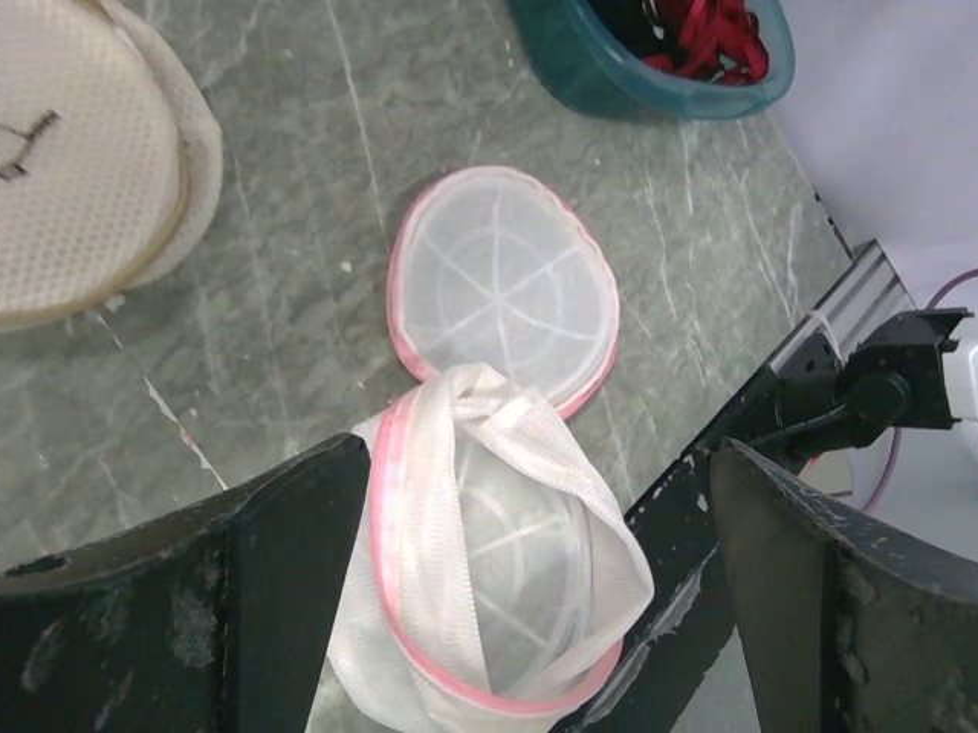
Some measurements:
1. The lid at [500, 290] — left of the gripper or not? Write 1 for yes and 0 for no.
1
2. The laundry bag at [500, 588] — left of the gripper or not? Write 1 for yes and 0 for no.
1
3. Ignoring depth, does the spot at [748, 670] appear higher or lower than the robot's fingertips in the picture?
The spot at [748, 670] is lower in the picture.
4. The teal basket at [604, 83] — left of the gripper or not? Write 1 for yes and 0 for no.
0
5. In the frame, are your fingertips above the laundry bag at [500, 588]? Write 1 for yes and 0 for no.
1.
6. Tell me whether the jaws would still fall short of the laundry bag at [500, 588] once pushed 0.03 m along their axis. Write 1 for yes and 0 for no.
1
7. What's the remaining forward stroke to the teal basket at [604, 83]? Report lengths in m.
It's 0.366 m.
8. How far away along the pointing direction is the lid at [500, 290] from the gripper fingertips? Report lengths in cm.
The lid at [500, 290]: 22.2 cm.
